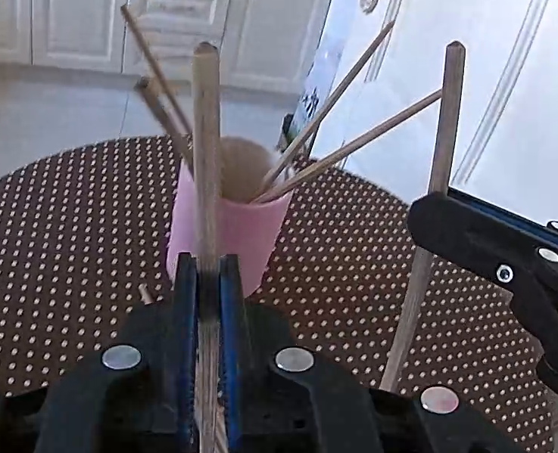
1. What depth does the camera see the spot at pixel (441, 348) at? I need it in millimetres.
384
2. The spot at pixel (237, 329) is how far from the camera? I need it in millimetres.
90
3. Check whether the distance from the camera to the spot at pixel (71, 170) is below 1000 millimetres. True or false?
True.
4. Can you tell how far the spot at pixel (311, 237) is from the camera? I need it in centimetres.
45.0
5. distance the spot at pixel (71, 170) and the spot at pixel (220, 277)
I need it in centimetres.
36.9
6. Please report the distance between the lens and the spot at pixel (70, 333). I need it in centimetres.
30.6
